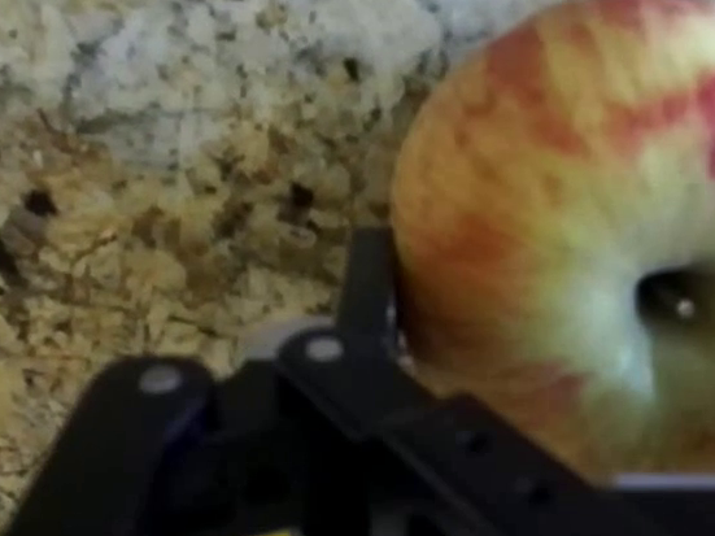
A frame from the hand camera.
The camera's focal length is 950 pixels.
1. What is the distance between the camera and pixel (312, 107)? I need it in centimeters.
around 20.3 cm
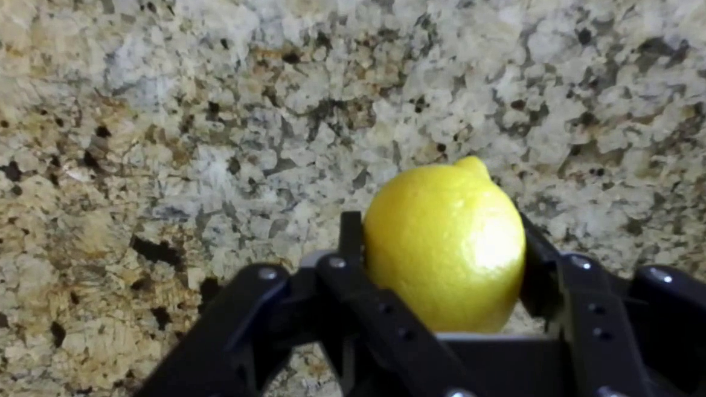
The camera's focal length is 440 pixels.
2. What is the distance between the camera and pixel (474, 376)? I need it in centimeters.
around 8.4 cm
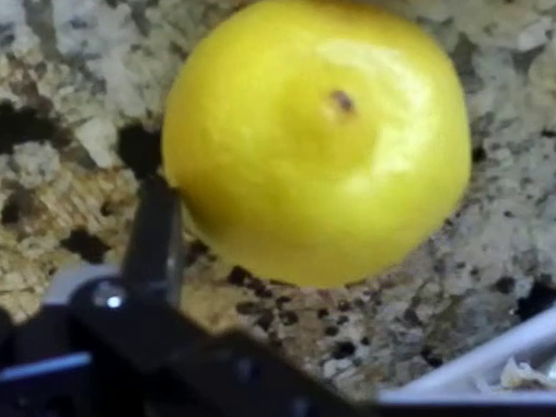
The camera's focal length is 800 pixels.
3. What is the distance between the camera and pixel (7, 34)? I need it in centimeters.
around 19.3 cm
